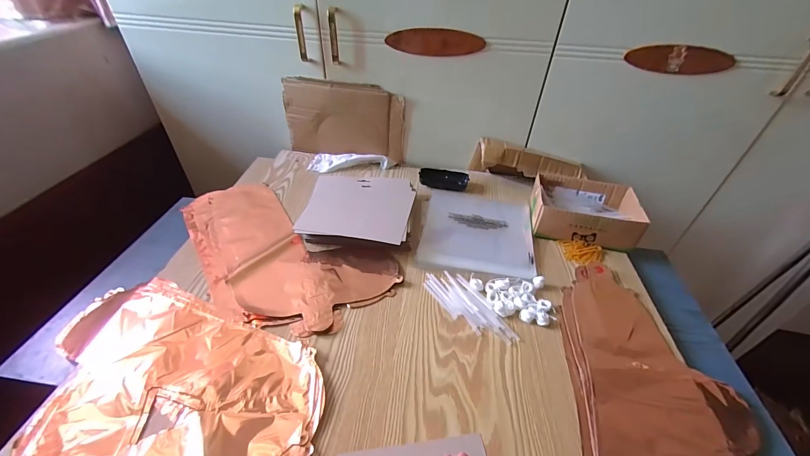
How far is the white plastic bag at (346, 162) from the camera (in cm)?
80.3
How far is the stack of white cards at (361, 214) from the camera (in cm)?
64.9
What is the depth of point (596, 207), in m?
0.64
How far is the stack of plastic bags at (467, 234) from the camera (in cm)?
64.8
